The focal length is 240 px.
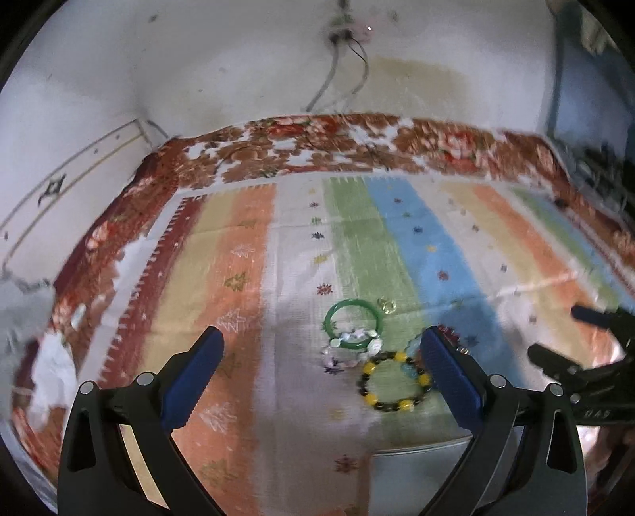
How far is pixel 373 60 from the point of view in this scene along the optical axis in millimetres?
712

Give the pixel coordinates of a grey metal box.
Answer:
(420, 472)

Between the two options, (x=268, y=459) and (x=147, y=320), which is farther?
(x=147, y=320)

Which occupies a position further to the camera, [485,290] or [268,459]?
[485,290]

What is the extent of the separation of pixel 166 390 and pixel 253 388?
20.6 cm

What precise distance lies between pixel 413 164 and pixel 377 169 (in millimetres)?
145

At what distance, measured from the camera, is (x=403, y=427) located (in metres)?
0.208

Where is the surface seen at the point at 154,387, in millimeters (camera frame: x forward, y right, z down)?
(61, -58, 43)

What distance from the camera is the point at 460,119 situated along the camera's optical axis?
2.803ft

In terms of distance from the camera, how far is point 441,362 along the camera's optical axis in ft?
0.288

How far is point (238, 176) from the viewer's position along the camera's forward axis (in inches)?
25.04

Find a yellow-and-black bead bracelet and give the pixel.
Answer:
(392,381)

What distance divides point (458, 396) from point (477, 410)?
14mm

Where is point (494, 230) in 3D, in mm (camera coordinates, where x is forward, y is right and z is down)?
(444, 387, -72)

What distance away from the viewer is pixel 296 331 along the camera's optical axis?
300 millimetres

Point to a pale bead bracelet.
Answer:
(353, 345)

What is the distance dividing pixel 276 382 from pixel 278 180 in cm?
50.7

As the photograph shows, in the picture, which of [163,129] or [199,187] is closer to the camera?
[199,187]

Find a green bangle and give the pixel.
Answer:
(354, 325)

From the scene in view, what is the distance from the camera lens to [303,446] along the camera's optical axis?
0.635 feet

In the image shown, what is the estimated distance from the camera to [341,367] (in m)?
0.264
